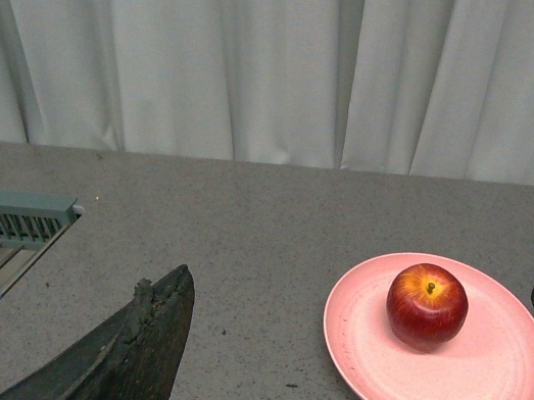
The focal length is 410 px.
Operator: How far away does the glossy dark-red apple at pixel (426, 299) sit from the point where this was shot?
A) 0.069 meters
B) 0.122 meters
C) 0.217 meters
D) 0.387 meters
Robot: D
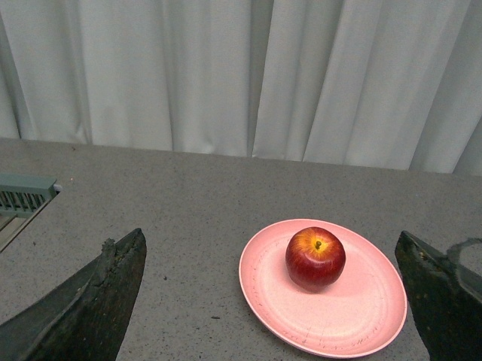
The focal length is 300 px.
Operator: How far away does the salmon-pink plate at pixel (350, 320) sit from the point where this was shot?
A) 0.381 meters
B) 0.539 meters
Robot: A
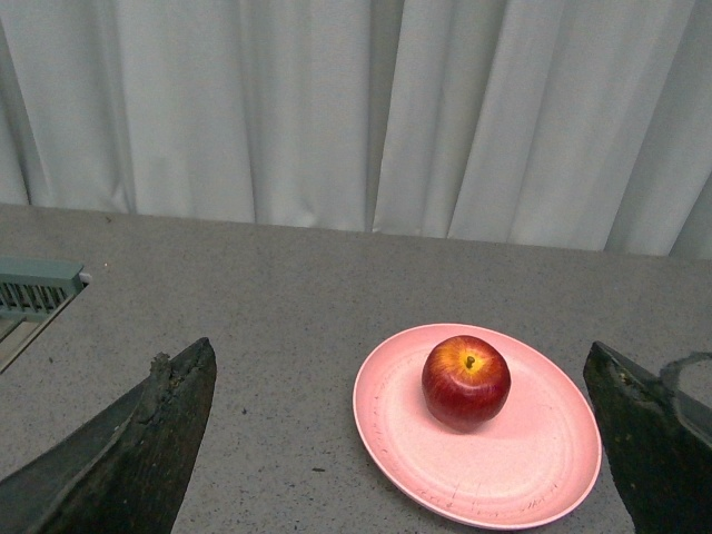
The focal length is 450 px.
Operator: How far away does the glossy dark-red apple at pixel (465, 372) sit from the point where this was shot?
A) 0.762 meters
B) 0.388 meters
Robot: B
